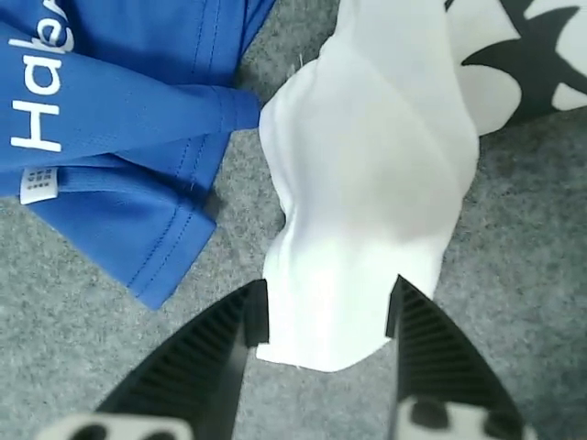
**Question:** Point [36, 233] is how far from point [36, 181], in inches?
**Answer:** ~2.5 in

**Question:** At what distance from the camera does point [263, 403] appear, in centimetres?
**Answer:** ~21.3 cm

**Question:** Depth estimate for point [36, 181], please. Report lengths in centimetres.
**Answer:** ~16.2 cm

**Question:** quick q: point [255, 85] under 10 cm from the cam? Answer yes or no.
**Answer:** no

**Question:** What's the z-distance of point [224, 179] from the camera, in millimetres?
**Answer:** ~191 mm

